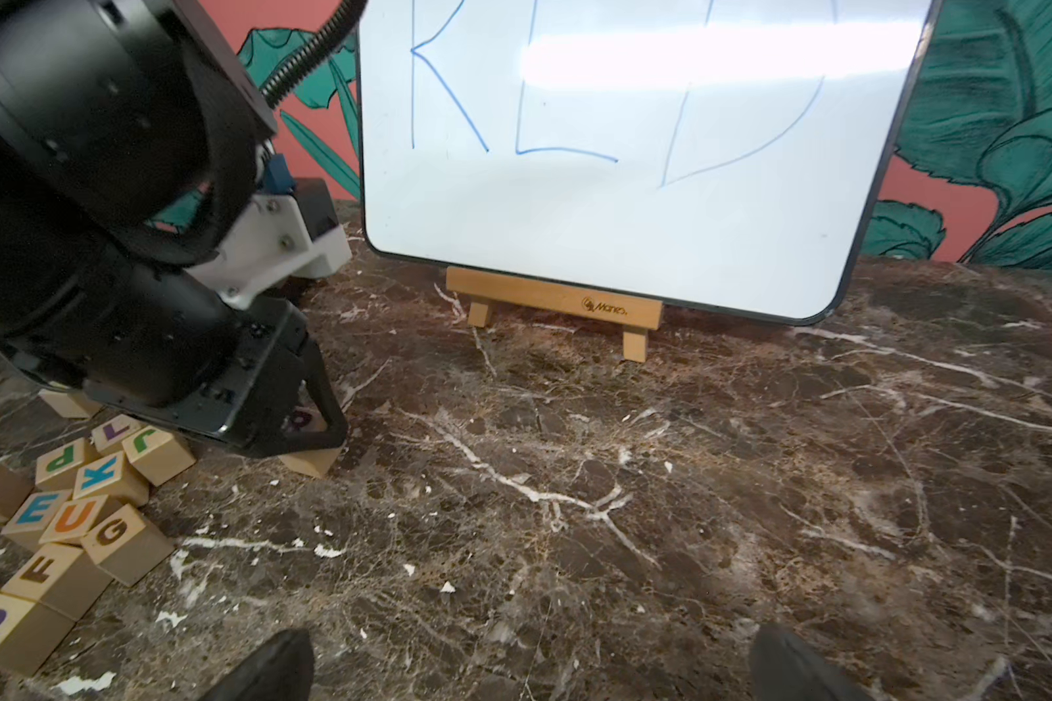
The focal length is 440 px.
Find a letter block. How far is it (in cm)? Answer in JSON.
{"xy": [129, 545], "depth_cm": 27.3}
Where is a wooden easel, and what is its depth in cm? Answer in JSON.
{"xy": [637, 313], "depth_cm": 35.2}
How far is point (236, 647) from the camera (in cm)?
25.1
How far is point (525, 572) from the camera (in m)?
0.268
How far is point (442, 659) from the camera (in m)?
0.238
